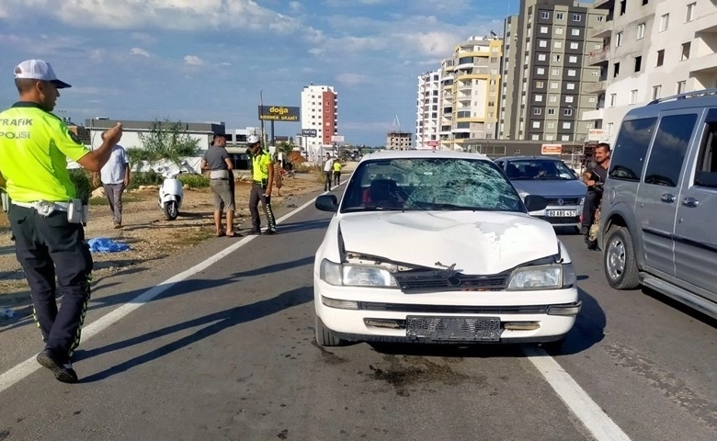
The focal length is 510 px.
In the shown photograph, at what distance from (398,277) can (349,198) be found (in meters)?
1.60

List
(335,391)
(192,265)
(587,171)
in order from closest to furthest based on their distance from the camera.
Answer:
(335,391)
(192,265)
(587,171)

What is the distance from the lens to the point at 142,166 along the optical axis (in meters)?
35.8

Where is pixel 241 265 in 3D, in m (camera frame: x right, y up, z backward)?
(-1.71, -0.65, -7.48)

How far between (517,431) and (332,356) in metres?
1.57

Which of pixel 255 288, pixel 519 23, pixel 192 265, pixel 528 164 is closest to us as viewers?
pixel 255 288

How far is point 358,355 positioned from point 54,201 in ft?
8.03

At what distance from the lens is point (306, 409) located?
127 inches

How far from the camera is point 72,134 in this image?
3.51 m

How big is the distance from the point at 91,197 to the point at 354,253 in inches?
681

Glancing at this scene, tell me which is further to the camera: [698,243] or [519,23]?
[519,23]

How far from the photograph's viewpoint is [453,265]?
11.6 feet

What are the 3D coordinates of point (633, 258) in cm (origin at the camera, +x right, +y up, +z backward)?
(315, -44, -587)

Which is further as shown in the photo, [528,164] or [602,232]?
[528,164]

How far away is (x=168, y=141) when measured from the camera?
136ft

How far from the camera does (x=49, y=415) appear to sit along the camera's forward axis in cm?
312

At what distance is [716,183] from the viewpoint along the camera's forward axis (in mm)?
4461

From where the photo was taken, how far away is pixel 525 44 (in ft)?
258

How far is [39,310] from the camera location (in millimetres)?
3717

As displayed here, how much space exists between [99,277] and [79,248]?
343 cm

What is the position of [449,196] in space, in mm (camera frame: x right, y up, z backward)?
(882, 235, -4945)

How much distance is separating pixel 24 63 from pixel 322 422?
118 inches
